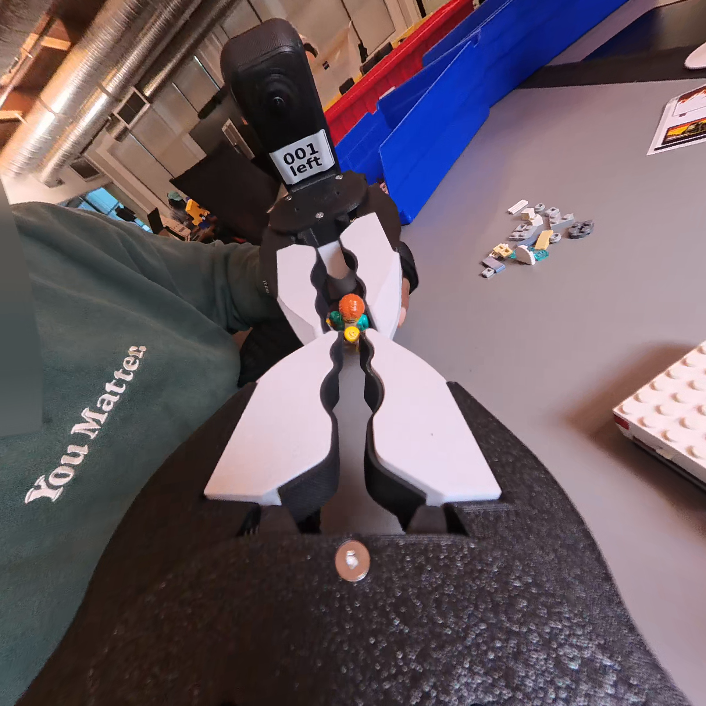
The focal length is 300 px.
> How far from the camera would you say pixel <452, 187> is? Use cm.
It's 40.1 cm away.
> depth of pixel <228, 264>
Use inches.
It's roughly 16.6 in from the lens.
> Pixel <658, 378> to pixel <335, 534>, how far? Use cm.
Around 19.3 cm.
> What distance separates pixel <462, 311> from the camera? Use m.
Roughly 0.251 m.
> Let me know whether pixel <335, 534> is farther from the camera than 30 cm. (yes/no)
No
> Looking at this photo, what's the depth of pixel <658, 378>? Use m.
0.129 m from the camera.
